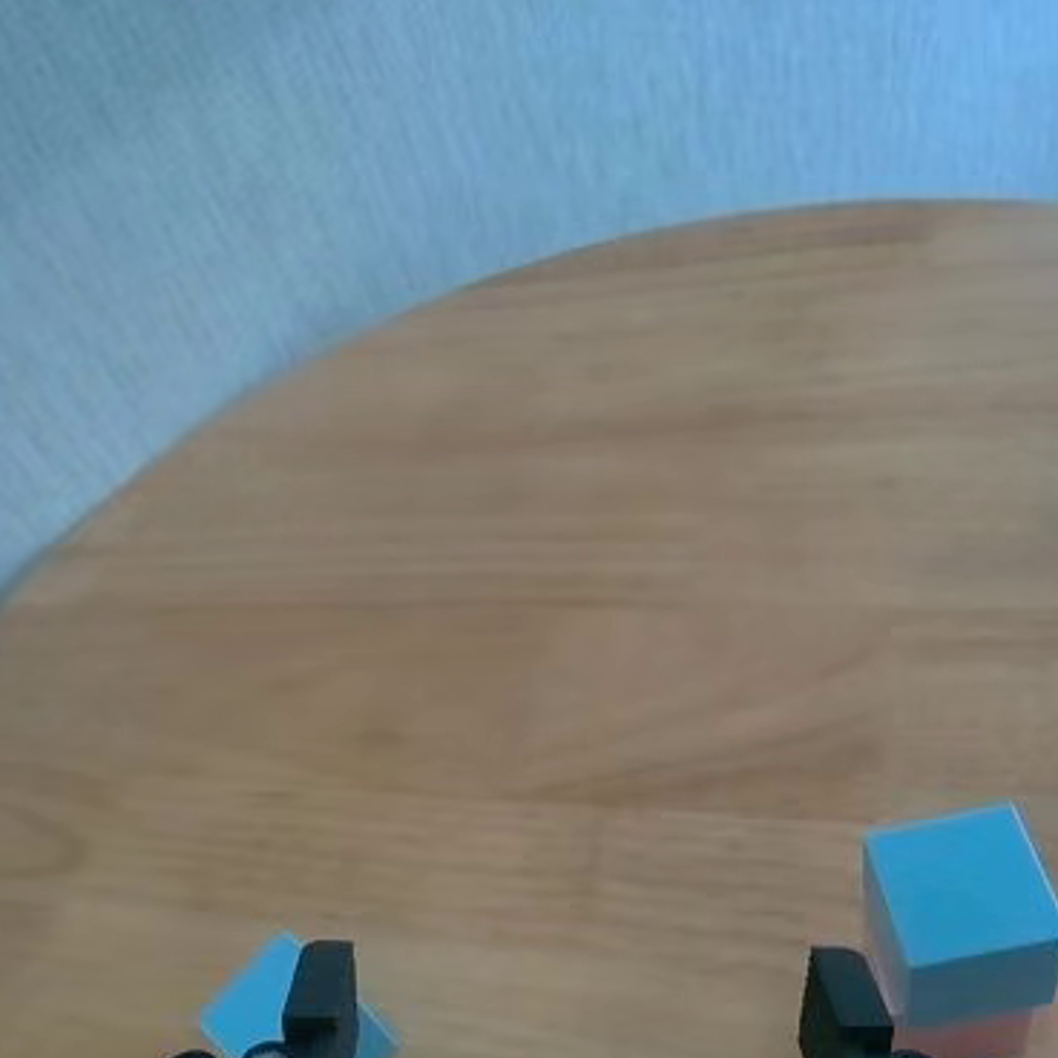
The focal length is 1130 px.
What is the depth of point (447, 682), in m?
0.367
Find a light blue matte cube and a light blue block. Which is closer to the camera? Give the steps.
Light blue matte cube: at (967, 918), depth ≈ 21.0 cm
Light blue block: at (240, 1019), depth ≈ 27.2 cm
Depths: 21.0 < 27.2
Closer to the camera: light blue matte cube
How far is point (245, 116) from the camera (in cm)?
46.4
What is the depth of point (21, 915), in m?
0.353
